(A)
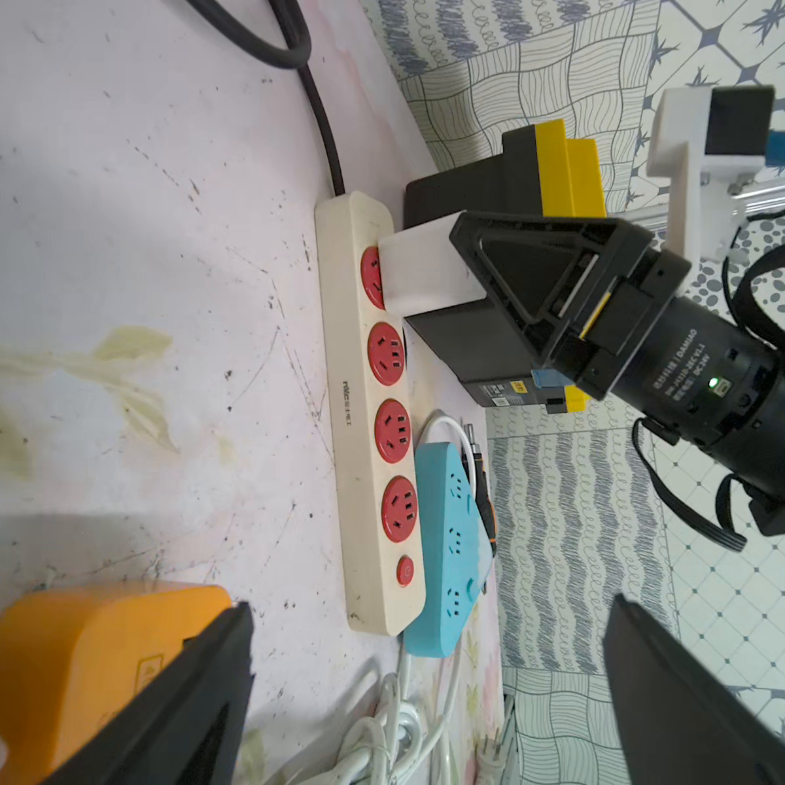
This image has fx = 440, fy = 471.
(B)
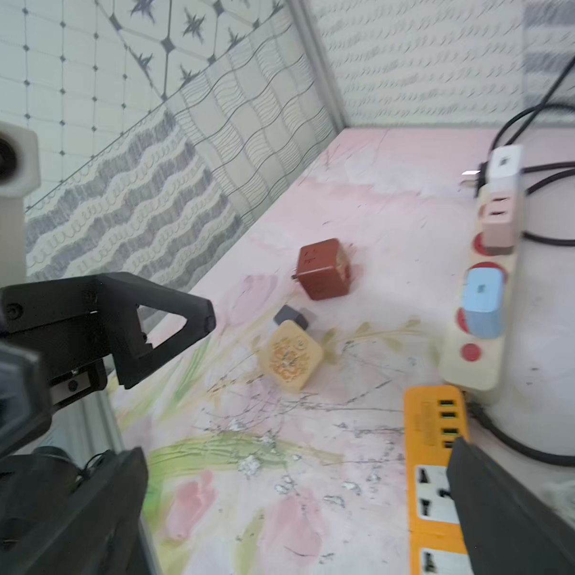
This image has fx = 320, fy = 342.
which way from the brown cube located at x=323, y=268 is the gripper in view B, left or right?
left
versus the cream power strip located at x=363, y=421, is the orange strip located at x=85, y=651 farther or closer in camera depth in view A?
closer
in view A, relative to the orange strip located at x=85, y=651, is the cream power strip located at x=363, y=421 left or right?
right
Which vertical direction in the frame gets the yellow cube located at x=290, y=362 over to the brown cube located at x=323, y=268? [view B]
up
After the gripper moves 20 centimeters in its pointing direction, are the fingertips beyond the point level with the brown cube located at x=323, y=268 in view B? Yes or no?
No
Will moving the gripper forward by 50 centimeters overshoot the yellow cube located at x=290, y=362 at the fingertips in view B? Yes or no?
Yes
